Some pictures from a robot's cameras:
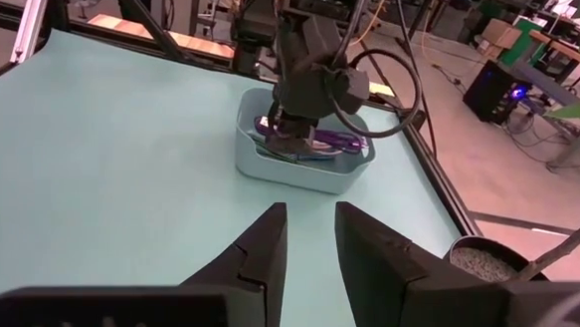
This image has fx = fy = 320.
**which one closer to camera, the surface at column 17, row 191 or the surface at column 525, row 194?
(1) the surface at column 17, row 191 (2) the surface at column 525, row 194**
1

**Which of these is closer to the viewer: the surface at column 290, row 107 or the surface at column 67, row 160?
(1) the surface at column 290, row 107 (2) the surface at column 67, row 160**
1

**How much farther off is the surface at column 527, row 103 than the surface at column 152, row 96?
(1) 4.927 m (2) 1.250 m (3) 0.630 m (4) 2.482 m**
4

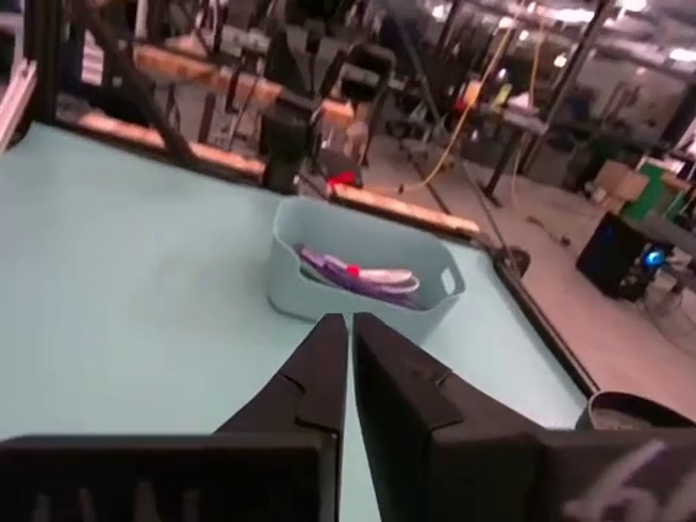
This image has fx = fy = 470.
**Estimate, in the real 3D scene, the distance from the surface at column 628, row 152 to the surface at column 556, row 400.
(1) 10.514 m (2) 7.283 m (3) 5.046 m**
3

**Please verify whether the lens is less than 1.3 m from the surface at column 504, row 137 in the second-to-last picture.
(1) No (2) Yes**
1

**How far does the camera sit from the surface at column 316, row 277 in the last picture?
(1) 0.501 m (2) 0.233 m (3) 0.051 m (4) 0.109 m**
1

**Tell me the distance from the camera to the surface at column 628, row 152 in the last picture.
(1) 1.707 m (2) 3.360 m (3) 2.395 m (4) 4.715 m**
4

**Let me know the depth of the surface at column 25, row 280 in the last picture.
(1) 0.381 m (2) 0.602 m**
1

